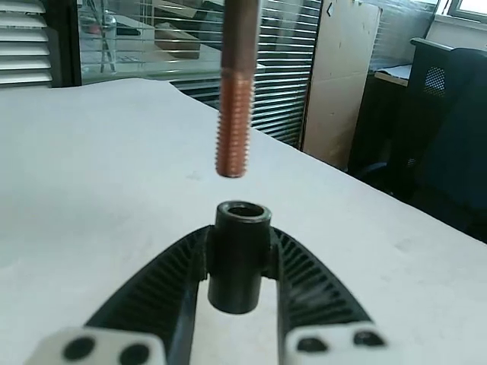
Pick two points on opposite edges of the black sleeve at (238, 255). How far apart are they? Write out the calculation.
Real span ~ 4.3 cm
Edge pixels: (233, 313), (243, 201)
Apparent span = sqrt((243 - 233)**2 + (313 - 201)**2) = 112 px
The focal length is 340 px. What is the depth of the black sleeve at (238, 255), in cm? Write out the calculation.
Distance = focal length * real span / apparent span = 340 * 4.3 / 112 = 13.1 cm
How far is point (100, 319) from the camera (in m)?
0.08
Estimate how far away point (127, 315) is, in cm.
8.4
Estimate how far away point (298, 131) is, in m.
1.56
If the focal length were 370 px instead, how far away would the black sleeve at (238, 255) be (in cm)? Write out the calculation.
Distance = focal length * real span / apparent span = 370 * 4.3 / 112 = 14.2 cm
